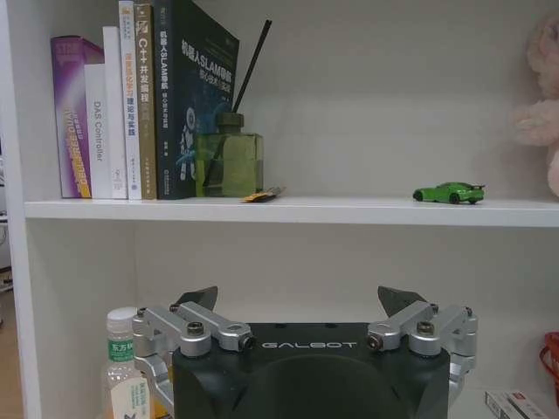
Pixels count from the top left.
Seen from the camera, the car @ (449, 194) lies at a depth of 39.1 centimetres.
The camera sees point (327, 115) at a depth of 57.7 centimetres.
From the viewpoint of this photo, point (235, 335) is 12.3 centimetres away.
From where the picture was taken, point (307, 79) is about 57.3 centimetres away.
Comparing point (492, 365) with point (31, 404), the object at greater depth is point (492, 365).
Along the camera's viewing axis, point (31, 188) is 40.2 centimetres out.
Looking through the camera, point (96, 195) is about 44.2 centimetres away.
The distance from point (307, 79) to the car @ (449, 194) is 30.9 centimetres.
